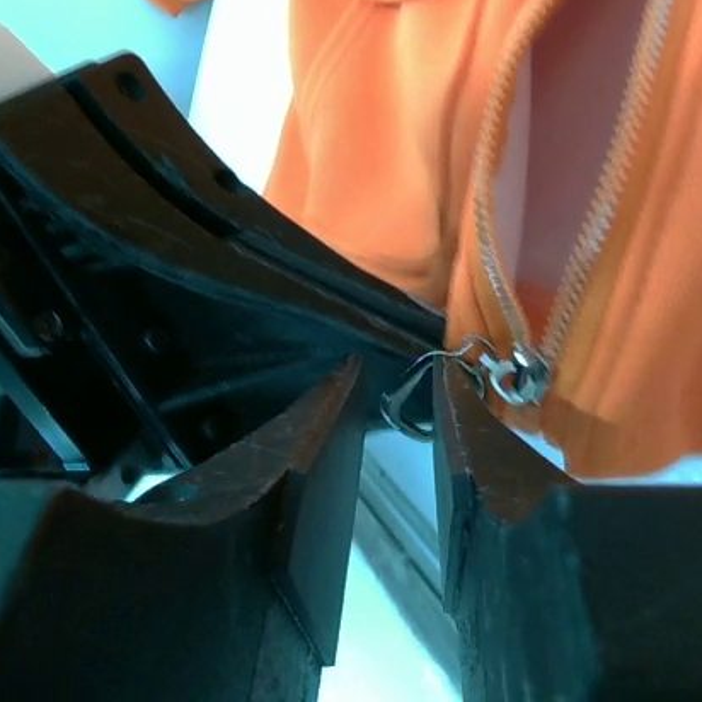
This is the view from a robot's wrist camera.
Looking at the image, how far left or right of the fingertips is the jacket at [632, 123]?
right by 4.6 cm
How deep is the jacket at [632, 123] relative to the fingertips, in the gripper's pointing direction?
about 2.5 cm
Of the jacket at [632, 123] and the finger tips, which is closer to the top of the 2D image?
the jacket at [632, 123]
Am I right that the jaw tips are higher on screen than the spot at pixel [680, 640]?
yes
